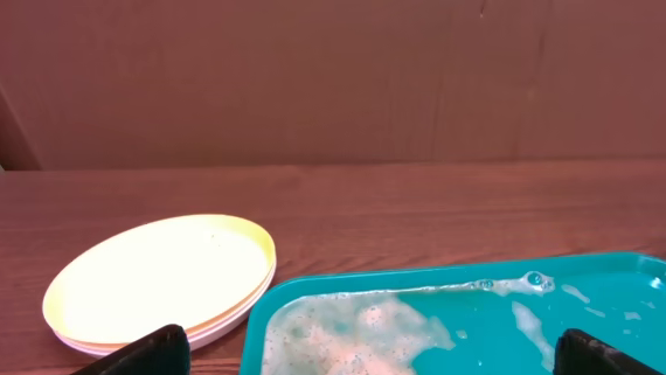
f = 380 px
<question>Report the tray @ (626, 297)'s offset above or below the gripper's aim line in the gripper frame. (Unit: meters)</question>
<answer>0.157 m down</answer>
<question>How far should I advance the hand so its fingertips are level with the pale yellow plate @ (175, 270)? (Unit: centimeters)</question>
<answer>23.7 cm</answer>
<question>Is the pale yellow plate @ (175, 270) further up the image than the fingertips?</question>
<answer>yes</answer>
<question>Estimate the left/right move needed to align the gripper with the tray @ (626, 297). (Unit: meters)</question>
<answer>0.240 m right</answer>
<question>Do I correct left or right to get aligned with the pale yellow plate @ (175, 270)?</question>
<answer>left</answer>
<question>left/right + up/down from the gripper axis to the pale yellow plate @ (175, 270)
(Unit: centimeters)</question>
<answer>19.5 cm left and 14.4 cm down</answer>
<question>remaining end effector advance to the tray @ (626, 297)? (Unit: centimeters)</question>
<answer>21.4 cm</answer>
